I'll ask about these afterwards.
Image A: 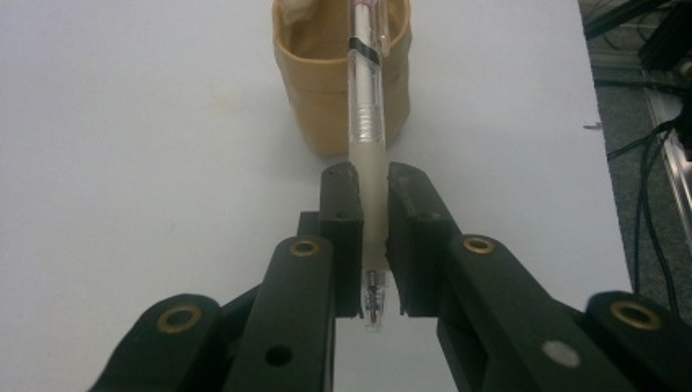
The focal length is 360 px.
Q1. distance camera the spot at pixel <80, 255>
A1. Around 19.9 centimeters.

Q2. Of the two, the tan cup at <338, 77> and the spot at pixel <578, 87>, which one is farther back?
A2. The spot at pixel <578, 87>.

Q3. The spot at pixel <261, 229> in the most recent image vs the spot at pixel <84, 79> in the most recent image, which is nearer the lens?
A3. The spot at pixel <261, 229> in the most recent image.

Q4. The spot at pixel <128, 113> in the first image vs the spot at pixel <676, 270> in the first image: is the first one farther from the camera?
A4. No.

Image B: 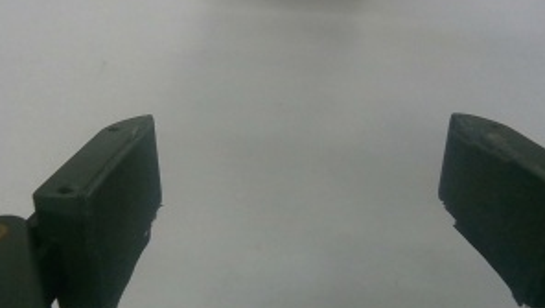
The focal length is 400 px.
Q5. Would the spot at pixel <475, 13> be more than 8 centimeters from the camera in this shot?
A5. Yes.

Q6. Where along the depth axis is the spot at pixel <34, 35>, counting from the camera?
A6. Around 20.2 centimeters.

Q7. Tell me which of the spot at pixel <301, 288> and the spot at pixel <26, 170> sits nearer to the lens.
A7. The spot at pixel <301, 288>.

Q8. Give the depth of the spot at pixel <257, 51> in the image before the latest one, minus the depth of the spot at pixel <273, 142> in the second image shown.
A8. 10.4 centimeters.

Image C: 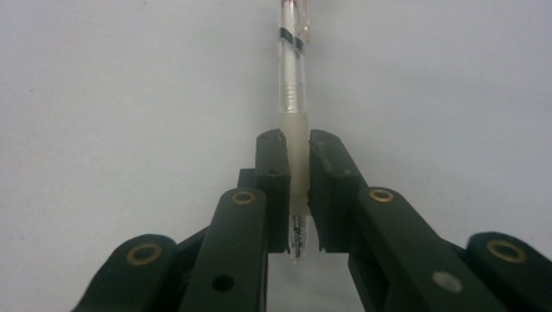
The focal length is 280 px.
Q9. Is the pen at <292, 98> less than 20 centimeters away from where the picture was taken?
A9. Yes.

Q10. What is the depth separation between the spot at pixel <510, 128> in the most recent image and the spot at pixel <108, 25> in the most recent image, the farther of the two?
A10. Around 3.1 centimeters.

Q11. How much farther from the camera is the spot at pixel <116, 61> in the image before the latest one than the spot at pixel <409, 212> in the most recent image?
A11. 12.2 centimeters.

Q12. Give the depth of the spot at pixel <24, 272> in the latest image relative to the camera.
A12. Around 12.1 centimeters.

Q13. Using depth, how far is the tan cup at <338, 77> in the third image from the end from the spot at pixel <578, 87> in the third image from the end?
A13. Around 17.7 centimeters.

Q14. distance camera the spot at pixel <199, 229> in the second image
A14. Around 15.7 centimeters.

